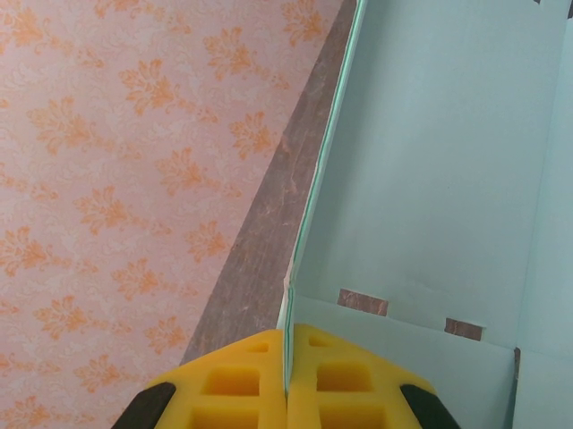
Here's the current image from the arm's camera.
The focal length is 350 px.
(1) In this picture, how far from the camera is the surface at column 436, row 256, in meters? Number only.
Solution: 0.117
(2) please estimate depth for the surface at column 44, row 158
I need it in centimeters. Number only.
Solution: 35.4
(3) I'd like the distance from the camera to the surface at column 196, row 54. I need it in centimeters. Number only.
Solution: 37.3
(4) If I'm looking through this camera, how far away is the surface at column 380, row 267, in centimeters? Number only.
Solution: 11.0
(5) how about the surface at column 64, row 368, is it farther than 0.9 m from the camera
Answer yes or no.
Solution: No
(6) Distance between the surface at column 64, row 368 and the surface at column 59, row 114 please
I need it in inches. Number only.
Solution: 12.1
